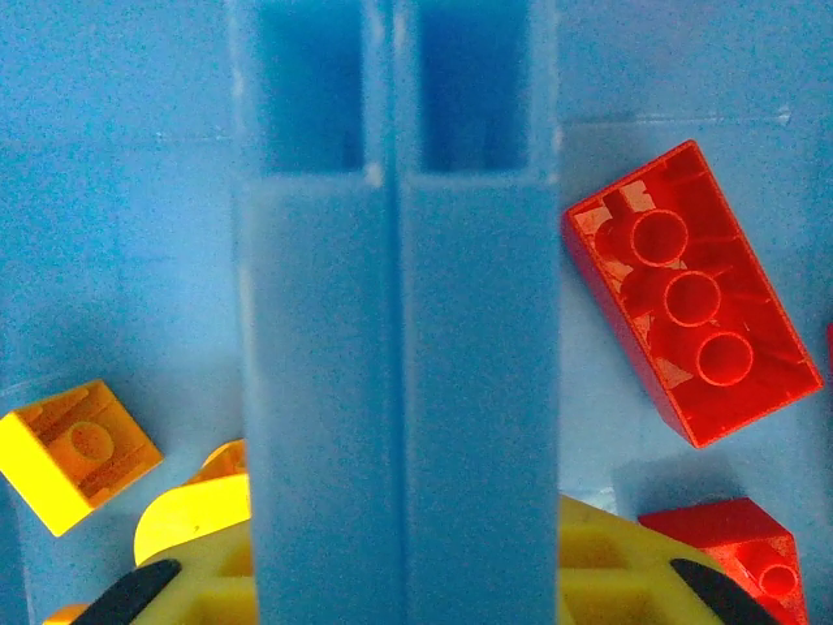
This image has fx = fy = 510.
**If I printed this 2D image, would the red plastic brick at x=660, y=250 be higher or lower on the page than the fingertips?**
The red plastic brick at x=660, y=250 is higher in the 2D image.

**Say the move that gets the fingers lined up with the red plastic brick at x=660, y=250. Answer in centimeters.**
The move is 5.9 centimetres right and 3.3 centimetres up.

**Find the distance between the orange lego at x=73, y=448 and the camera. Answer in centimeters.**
Around 13.8 centimetres.

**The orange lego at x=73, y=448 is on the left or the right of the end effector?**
Left!

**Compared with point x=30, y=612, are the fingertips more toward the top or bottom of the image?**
The fingertips are closer to the top edge than point x=30, y=612.

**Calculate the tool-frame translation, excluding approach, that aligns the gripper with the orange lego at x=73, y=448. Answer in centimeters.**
The in-plane displacement from the gripper axis to the orange lego at x=73, y=448 amounts to 9.5 centimetres left and 2.0 centimetres down.

